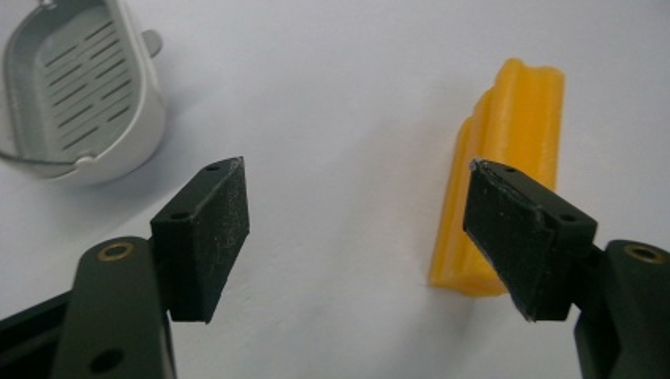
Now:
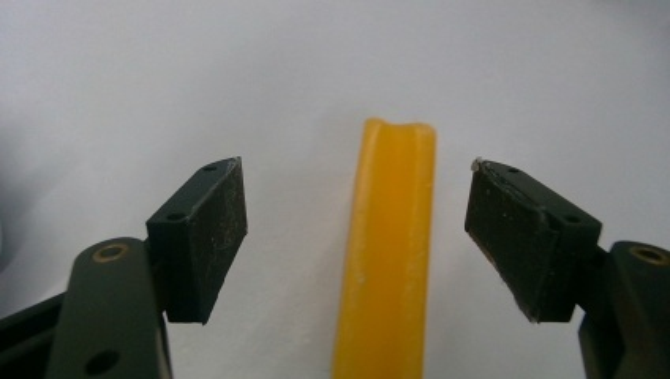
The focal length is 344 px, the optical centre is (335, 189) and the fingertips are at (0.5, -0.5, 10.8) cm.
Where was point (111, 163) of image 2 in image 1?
[249, 90]
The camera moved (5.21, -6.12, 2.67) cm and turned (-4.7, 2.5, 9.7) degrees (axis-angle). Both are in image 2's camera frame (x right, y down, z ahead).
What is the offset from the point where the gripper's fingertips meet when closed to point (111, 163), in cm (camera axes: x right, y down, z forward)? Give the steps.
Match in image 1: (249, 90)
Lens distortion: small
Without the rotation = (249, 90) rotated by (4.7, -2.5, -9.7) degrees = (212, 75)
Disparity in x = 212 - 111 = 101 px
Pixels from centre = 212 - 335 = -123 px
Depth = (focal length * move right - pixels from centre * move ahead) / disparity = (344 * 5.21 - (-123) * 2.67) / 101 = (1792.24 - (-328.41)) / 101 = 2120.65 / 101 = 21.0 cm
Right of the camera = (x - centre x) * depth / focal length = (111 - 335) * 21.0 / 344 = -13.7 cm
Down from the camera = (y - centre y) * depth / focal length = (163 - 189) * 21.0 / 344 = -1.6 cm
From the fingertips = (right, down, depth) - fingertips = (-13.7, -1.6, 21.0) - (0.5, -0.5, 10.8) = (-14.2, -1.1, 10.2) cm
Between the fingers? no
